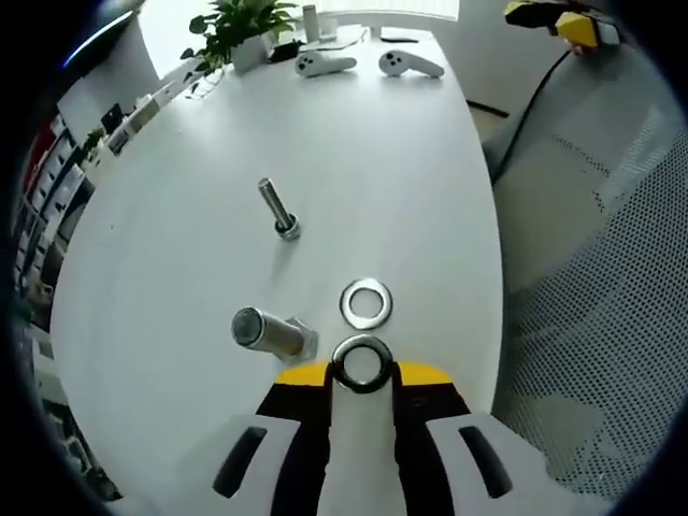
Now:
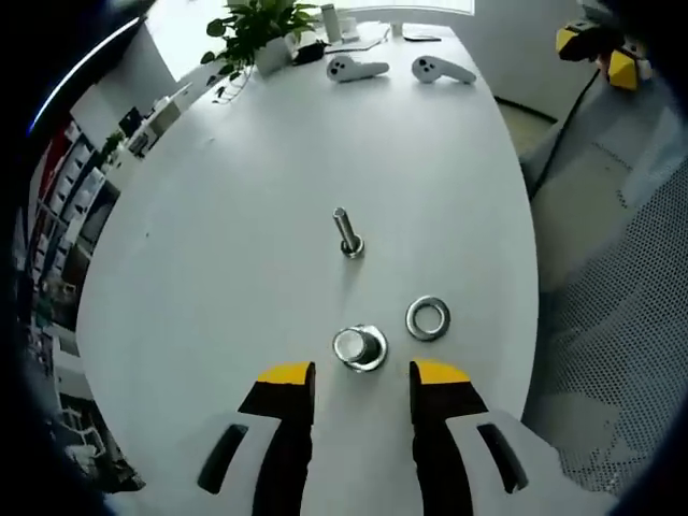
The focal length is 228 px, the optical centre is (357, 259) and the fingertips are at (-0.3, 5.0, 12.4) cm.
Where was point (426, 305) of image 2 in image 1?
[365, 289]
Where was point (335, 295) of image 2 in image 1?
[267, 278]
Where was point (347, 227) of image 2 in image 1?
[275, 200]
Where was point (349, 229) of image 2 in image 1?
[279, 204]
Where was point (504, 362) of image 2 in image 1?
[463, 357]
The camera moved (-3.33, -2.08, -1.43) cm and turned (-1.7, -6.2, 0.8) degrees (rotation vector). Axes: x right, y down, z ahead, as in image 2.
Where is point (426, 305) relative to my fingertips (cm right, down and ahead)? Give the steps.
Match in image 1: (365, 289)
Lens distortion: too large to triangulate
Estimated depth ≈ 17.8 cm
Right of the camera ≈ 5.7 cm
Down from the camera ≈ 3.7 cm
Offset = (right, down, depth) - fingertips = (5.7, 3.7, 17.8) - (-0.3, 5.0, 12.4) = (6.0, -1.3, 5.4) cm
Between the fingers? no
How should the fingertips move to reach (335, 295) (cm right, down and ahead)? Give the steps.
Match in image 1: (267, 278)
Lens distortion: too large to triangulate
Estimated depth ≈ 19.6 cm
Right of the camera = (x - centre x) · depth / focal length = (335 - 357) · 19.6 / 228 = -1.9 cm
Down from the camera = (y - centre y) · depth / focal length = (295 - 259) · 19.6 / 228 = 3.1 cm
Offset = (right, down, depth) - fingertips = (-1.9, 3.1, 19.6) - (-0.3, 5.0, 12.4) = (-1.6, -1.9, 7.2) cm
Between the fingers? no
